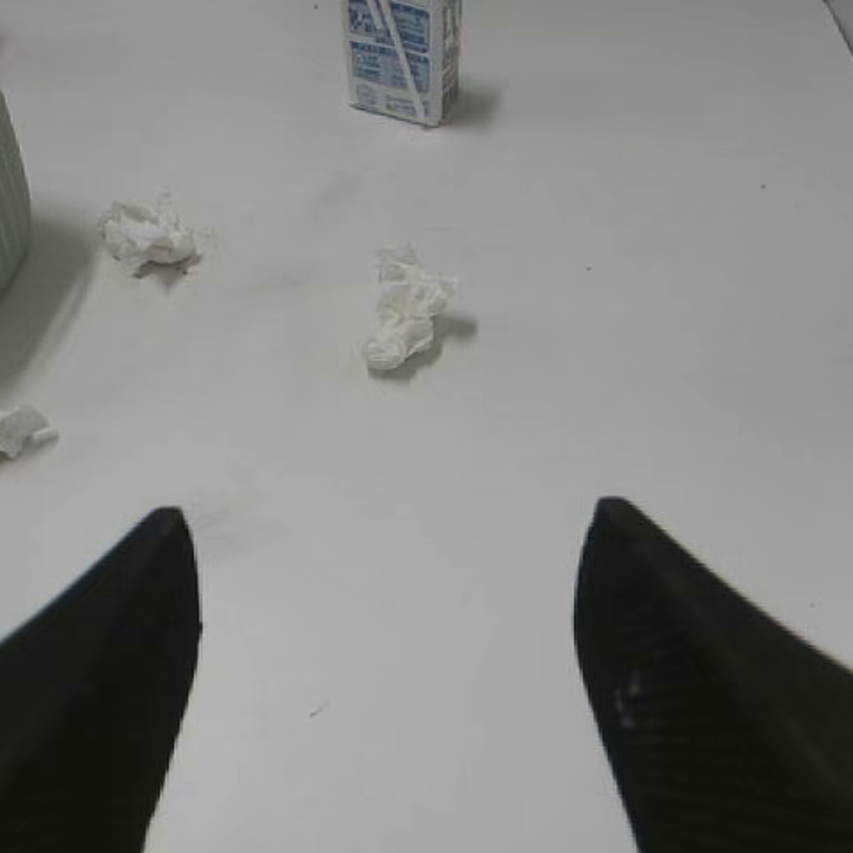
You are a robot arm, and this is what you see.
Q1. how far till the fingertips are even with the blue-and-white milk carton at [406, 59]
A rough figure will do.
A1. The blue-and-white milk carton at [406, 59] is 42 cm ahead.

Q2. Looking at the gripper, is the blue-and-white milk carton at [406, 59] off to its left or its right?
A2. Right!

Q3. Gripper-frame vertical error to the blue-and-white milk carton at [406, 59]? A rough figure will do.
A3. The up/down offset of the blue-and-white milk carton at [406, 59] from the tool axis, in the end effector's frame, is 4 cm up.

